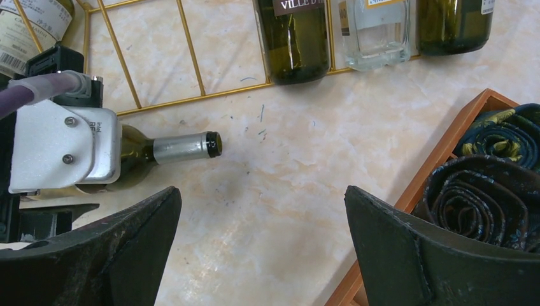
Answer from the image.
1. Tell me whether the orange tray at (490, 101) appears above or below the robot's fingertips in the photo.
above
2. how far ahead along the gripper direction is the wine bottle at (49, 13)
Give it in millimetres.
300
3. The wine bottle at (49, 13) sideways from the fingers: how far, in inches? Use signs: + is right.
-11.4
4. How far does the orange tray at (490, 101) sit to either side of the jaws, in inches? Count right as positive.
9.2
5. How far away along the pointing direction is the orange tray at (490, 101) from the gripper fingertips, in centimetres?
14.5
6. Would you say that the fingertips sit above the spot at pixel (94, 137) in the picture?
no
